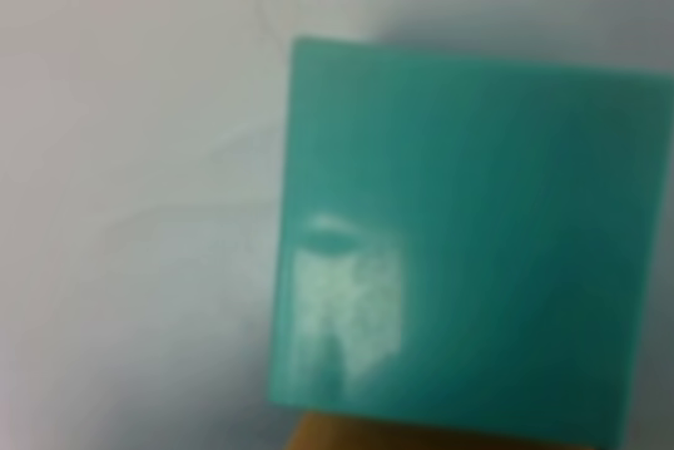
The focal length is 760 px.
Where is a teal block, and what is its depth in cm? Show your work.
Pixel: (469, 219)
Edges: (449, 426), (486, 59)
Span in the image = √((486 - 449)² + (426 - 59)²) = 369 px
True span ≈ 4.0 cm
Distance from the camera = focal length · true span / span in the image = 760 · 4.0 / 369 = 8.2 cm
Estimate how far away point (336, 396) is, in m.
0.087
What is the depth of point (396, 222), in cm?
8.4
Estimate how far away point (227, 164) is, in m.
0.122
